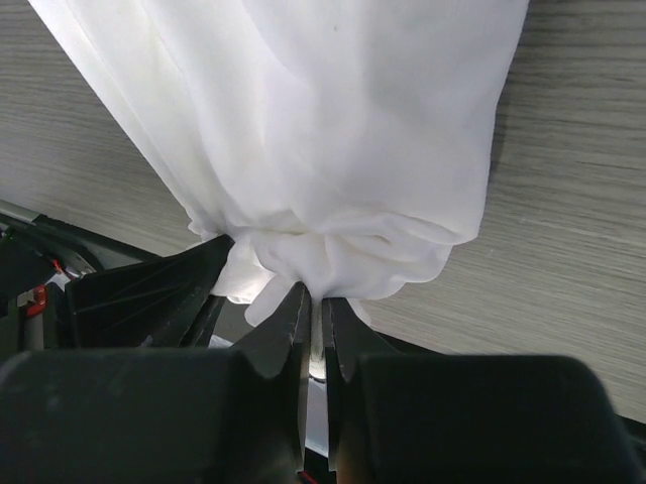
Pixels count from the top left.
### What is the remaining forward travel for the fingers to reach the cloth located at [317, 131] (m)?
0.021

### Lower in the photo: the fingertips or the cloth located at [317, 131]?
the fingertips

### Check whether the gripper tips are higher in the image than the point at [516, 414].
yes

